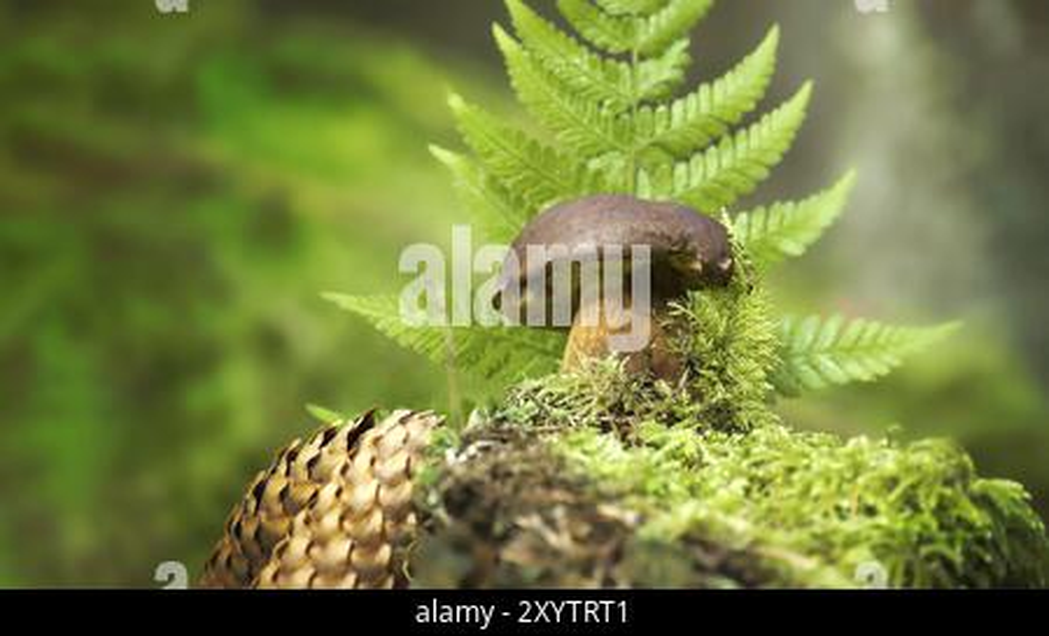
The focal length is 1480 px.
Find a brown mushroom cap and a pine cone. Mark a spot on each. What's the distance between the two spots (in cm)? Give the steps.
Brown mushroom cap: pixel (625, 229), depth ≈ 41.0 cm
Pine cone: pixel (327, 511), depth ≈ 36.9 cm
Offset across the image ≈ 10.6 cm
Depth offset = 41.0 - 36.9 = 4.1 cm
Straight-line distance = √(offset across the image² + depth offset²) = √(10.6² + 4.1²) = 11.4 cm
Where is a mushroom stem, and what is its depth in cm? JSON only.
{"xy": [623, 324], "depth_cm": 42.8}
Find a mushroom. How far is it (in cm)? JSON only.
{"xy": [614, 245], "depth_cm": 40.8}
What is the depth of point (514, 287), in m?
0.429
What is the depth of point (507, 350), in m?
0.486
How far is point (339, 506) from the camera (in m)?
0.368
